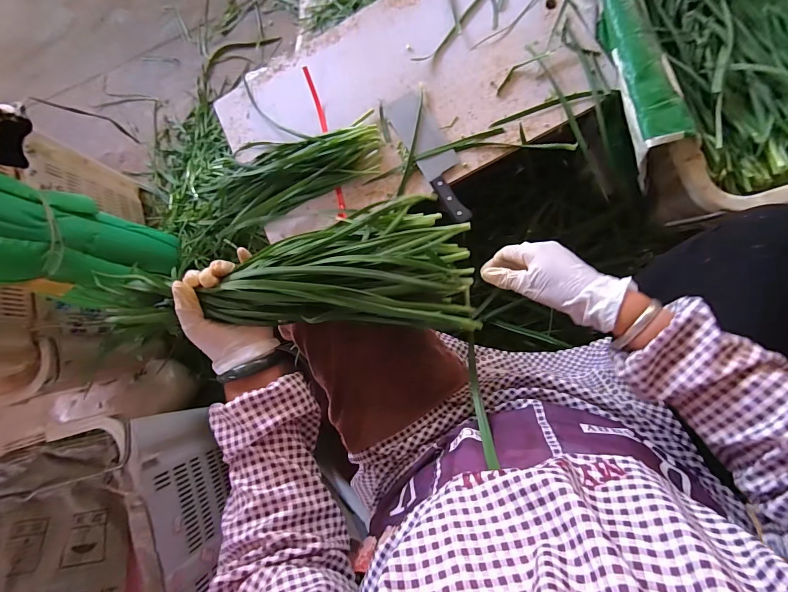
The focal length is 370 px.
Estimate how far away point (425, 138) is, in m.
0.646
